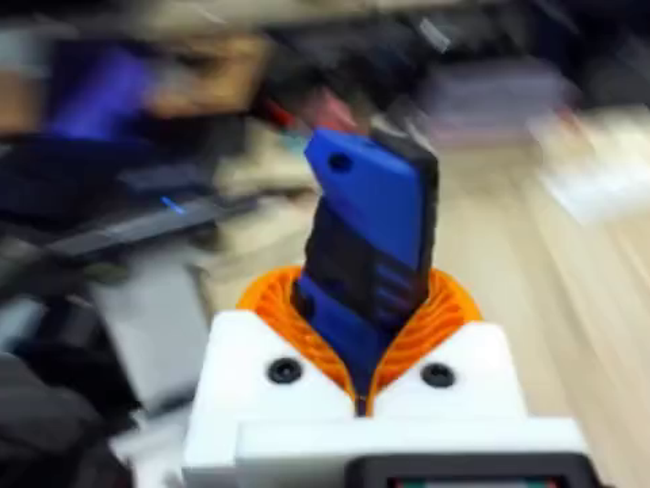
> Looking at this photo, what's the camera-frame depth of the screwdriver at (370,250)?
About 0.149 m.
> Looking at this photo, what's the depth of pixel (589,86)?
About 2.021 m.
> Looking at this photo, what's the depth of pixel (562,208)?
About 0.712 m.
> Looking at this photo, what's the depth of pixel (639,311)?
About 0.554 m.
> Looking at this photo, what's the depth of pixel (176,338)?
About 0.329 m.
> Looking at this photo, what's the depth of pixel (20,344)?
About 0.375 m.
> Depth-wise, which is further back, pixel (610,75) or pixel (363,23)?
Pixel (610,75).
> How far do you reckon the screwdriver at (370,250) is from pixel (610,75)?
About 2.376 m.
